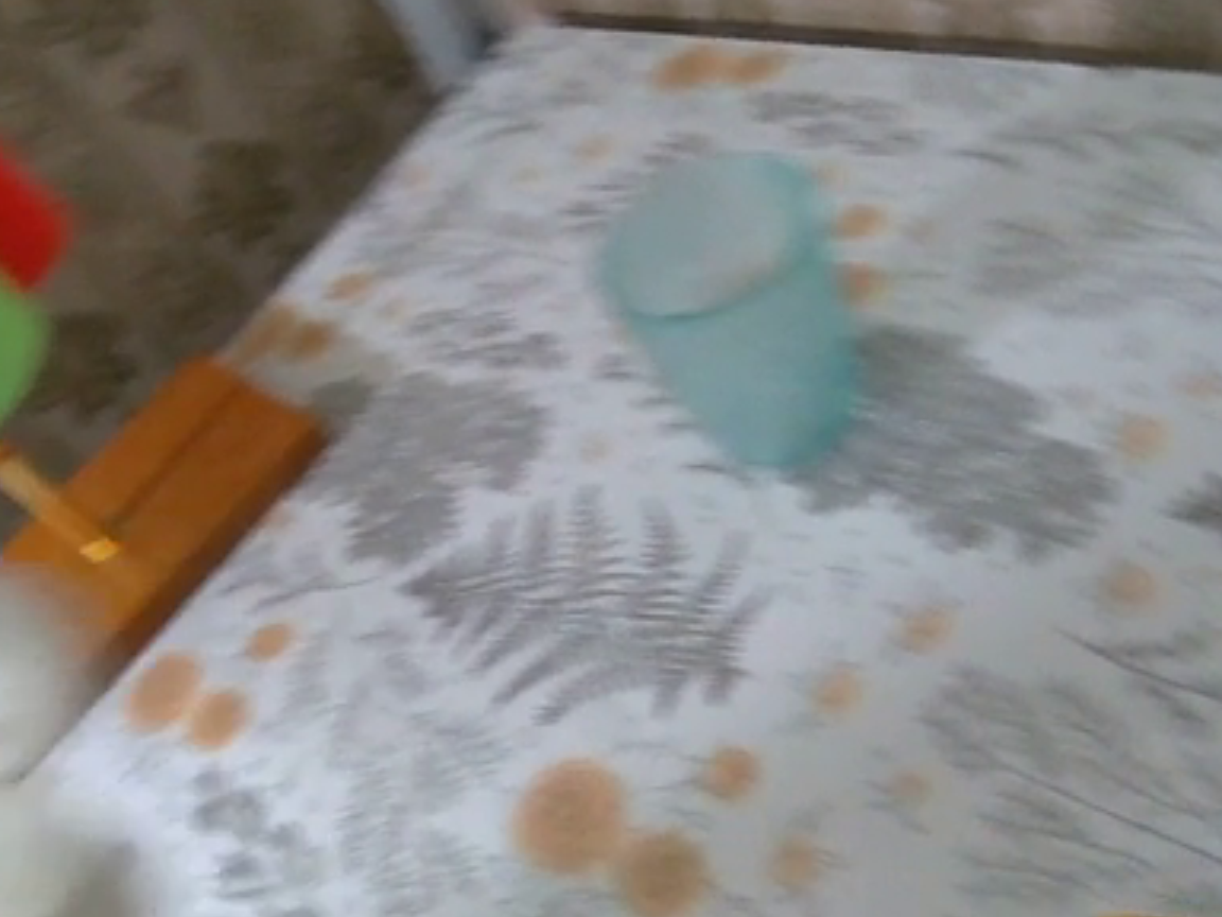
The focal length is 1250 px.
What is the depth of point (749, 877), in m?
0.381
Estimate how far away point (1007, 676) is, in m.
0.383
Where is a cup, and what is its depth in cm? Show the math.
Position in the image: (714, 269)
Edges: (692, 164), (766, 467)
Size in the image = sqrt((766 - 692)**2 + (467 - 164)**2) = 312 px
True size ~ 11.2 cm
Depth = focal length * true size / size in the image = 1250 * 11.2 / 312 = 44.9 cm
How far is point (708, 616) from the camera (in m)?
0.443
